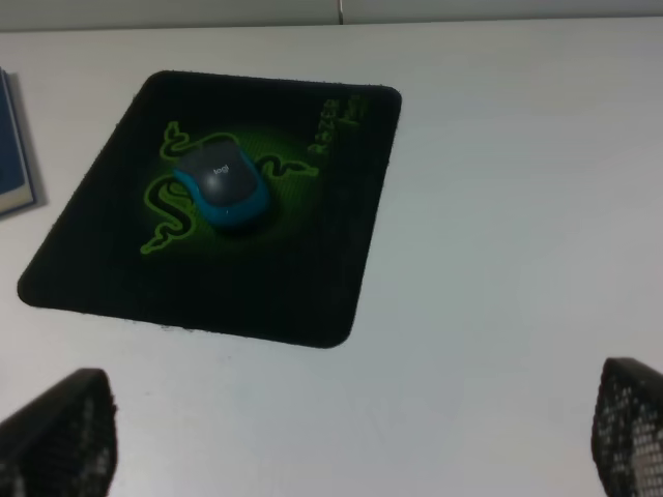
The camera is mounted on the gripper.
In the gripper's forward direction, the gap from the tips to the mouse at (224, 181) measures 35.1 centimeters.
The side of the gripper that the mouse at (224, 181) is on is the left.
